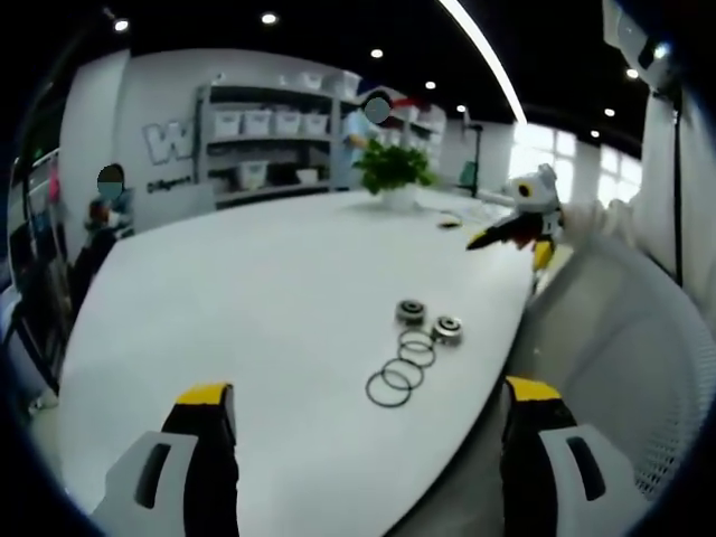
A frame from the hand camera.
Of the point at [229, 333] and the potted plant at [391, 171], which one is farther from the camera?
Options: the potted plant at [391, 171] | the point at [229, 333]

the potted plant at [391, 171]

How far does the wheels at [449, 328] lie from the point of view of this shot?
Options: 7.1 inches | 10.7 inches

10.7 inches

how far away is the point at [234, 391] from the camera in this shot
Options: 15.1 inches | 3.7 inches | 7.4 inches

7.4 inches

